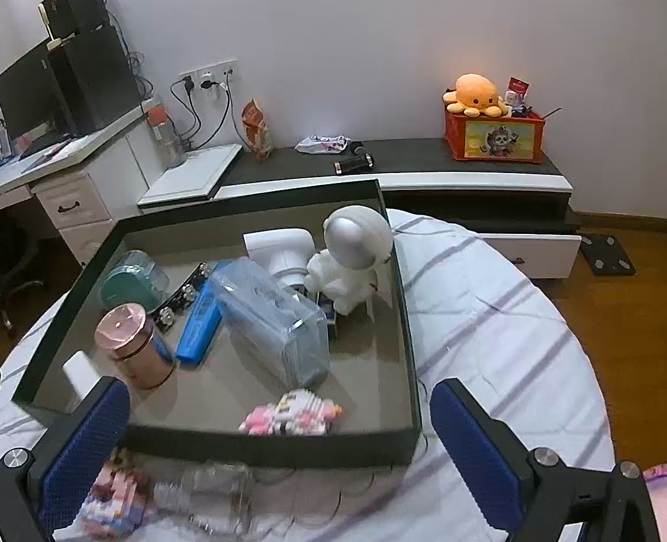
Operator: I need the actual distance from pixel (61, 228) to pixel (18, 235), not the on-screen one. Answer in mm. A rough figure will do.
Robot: 767 millimeters
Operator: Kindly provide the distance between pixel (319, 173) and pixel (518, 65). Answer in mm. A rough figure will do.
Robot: 864 millimeters
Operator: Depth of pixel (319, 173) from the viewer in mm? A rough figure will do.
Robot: 1135 millimeters
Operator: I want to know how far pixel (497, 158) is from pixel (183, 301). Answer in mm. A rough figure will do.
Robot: 1112 millimeters
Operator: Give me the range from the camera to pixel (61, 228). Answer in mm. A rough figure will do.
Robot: 1026 millimeters
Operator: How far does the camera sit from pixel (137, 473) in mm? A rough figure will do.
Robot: 179 millimeters
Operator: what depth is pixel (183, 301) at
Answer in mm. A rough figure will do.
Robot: 299 millimeters
